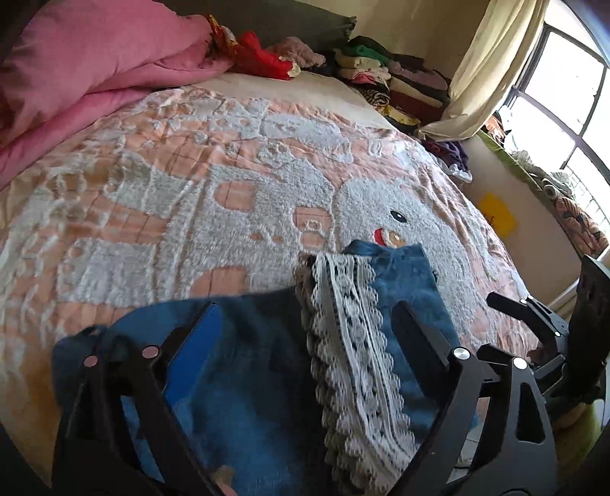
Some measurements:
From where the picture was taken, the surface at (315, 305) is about 16.1 cm away.
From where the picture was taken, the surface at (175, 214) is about 21.2 cm away.
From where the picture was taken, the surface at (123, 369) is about 5.5 cm away.
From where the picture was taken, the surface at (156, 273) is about 16.8 cm away.
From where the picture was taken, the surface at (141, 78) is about 33.8 cm away.
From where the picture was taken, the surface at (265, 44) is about 126.2 cm away.
